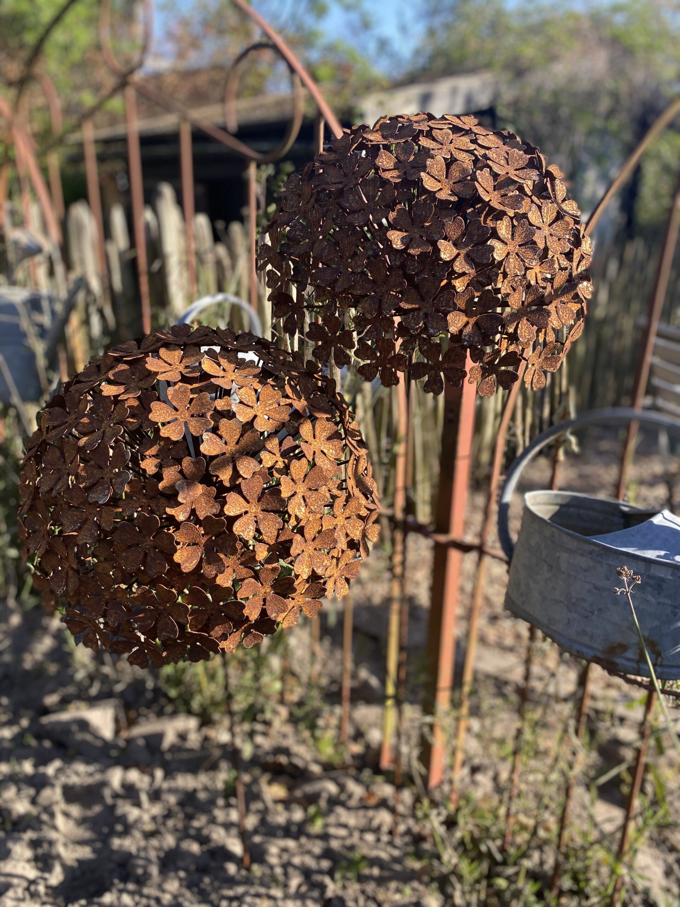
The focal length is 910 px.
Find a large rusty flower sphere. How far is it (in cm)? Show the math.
Location: (194, 496)
Edges: (25, 553), (360, 439)
Apparent span = sqrt((360 - 25)^2 + (553 - 439)^2) = 354 px
Actual span: about 24.0 cm
Distance from the camera = focal length * actual span / apparent span = 910 * 24.0 / 354 = 61.7 cm
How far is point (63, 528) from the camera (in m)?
0.624
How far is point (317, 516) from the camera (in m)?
0.609
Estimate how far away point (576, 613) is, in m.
0.647
